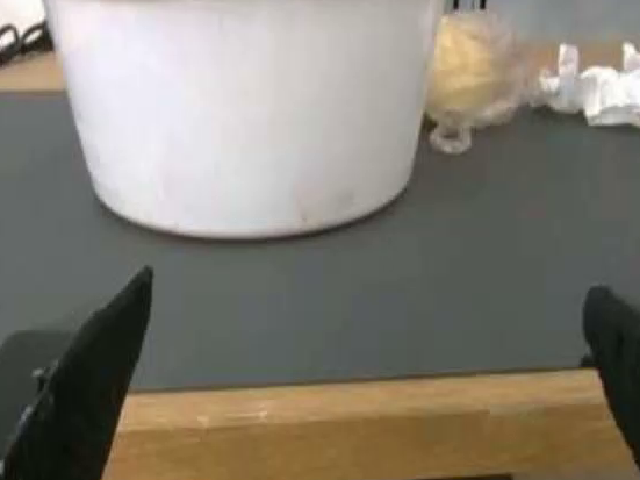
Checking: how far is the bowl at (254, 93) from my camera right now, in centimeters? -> 23.6 cm, roughly.
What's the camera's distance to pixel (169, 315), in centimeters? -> Approximately 22.3 cm.
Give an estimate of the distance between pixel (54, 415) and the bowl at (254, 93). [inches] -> roughly 6.5 in
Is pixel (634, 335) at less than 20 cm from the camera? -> Yes
